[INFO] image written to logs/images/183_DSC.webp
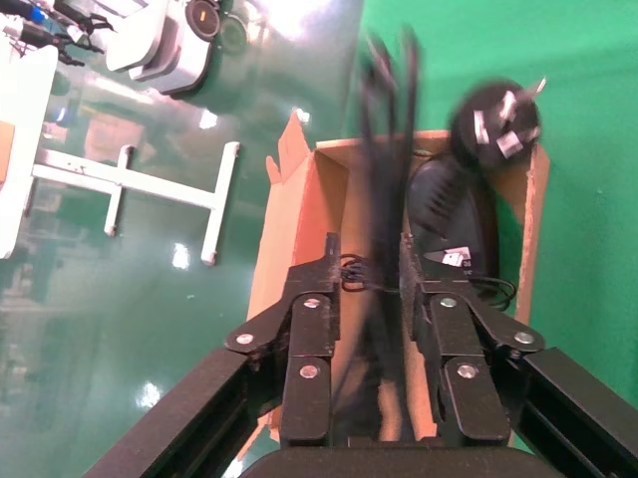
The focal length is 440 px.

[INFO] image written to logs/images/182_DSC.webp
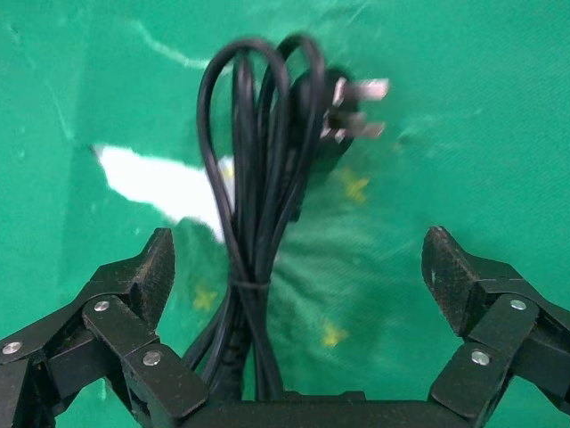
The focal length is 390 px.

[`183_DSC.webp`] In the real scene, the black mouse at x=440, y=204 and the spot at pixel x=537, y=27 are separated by 15.3 cm, point to point.
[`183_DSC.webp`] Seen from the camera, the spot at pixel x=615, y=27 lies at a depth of 27.2 cm.
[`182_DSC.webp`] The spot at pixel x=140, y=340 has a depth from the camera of 9.2 cm.
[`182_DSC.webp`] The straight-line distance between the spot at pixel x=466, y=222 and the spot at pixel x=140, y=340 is 13.4 cm.
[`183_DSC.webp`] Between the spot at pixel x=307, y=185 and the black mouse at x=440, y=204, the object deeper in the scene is the spot at pixel x=307, y=185.
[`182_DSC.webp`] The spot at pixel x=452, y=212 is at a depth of 16.3 cm.
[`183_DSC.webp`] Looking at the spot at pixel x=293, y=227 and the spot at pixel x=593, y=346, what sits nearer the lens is the spot at pixel x=593, y=346.
